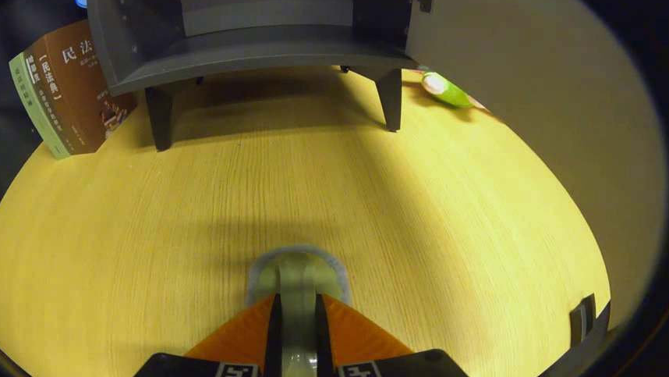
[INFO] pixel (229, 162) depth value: 301 mm
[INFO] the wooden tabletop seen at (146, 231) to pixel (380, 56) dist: 362 mm
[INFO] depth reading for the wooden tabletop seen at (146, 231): 217 mm
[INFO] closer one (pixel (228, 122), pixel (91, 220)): Pixel (91, 220)
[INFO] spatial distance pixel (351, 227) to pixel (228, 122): 269 mm
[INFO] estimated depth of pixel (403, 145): 356 mm
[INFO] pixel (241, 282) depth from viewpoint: 196 mm
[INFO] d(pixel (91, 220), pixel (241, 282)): 230 mm
